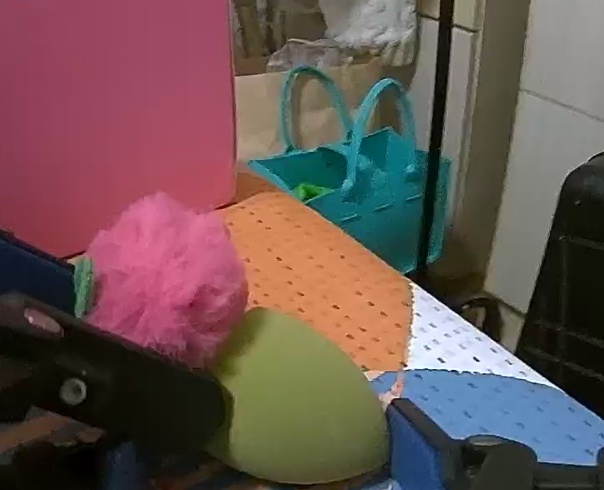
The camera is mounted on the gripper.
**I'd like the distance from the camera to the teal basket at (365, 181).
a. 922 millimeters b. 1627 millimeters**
a.

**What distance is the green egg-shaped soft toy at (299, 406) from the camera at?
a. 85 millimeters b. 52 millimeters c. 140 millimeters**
c.

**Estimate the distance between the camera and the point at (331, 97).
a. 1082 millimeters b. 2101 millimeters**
a.

